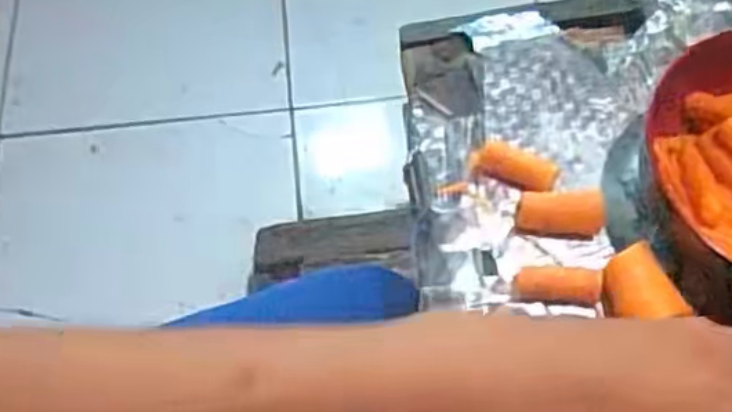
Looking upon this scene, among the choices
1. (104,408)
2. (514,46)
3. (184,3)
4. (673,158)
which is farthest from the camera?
(184,3)

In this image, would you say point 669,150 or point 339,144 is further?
point 339,144

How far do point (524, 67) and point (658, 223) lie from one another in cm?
12.2

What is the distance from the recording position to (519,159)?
43.9 centimetres

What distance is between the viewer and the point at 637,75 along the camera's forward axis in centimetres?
46.3

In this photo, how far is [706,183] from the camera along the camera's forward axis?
0.40 m

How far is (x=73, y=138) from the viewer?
1189mm

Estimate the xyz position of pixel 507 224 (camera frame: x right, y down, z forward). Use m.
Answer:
(0.077, 0.010, 0.430)

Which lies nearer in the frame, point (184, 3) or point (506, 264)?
point (506, 264)

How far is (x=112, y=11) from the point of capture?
157.8 cm

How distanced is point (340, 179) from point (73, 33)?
0.76 metres

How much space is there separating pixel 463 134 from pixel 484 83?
38 millimetres

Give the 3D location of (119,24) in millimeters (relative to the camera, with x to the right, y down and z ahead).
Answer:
(-477, -357, 1593)

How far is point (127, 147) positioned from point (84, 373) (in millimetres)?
921

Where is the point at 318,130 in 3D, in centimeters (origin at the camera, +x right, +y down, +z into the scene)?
(-7.1, -11.7, 124.7)

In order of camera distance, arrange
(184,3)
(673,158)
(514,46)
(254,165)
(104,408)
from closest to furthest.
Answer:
(104,408)
(673,158)
(514,46)
(254,165)
(184,3)

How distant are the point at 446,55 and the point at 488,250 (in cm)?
13.0

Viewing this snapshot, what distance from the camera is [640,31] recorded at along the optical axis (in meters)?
0.48

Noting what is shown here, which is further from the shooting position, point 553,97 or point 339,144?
point 339,144

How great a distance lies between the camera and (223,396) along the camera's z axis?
0.31m

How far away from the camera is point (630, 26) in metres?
0.48

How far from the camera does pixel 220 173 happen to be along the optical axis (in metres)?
1.15

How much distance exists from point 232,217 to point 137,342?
0.82 metres
